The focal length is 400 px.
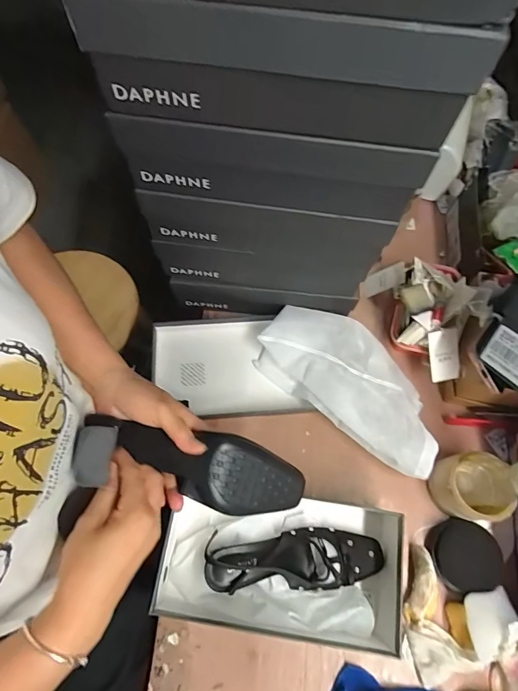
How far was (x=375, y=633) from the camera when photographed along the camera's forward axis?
1.697ft

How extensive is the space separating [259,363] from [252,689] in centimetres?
43.8

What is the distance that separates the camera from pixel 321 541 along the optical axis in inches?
20.76

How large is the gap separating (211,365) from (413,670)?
50.0 centimetres

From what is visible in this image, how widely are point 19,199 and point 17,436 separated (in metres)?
0.19

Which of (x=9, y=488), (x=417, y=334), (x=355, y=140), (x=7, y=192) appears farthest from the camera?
(x=417, y=334)

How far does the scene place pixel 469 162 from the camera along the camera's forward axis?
0.85 m

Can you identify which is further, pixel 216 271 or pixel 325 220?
pixel 216 271

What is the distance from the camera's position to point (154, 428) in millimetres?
396

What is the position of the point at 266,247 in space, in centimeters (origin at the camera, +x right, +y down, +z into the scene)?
(1.0, -12.6, 51.1)

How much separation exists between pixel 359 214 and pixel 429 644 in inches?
21.45

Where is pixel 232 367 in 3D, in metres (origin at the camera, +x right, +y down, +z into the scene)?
(-0.045, 0.037, 0.666)

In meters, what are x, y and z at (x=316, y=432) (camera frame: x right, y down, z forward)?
(0.091, 0.138, 0.625)

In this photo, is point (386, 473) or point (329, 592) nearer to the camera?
point (329, 592)

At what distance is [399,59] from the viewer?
274mm

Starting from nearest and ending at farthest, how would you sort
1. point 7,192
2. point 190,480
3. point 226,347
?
1. point 7,192
2. point 190,480
3. point 226,347

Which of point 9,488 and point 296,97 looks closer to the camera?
point 9,488

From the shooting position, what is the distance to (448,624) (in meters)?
0.53

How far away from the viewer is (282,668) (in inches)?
20.28

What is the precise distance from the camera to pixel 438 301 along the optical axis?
2.067 ft

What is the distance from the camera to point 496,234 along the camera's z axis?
25.24 inches

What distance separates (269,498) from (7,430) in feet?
0.84

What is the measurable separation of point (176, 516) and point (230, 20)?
1.858 feet
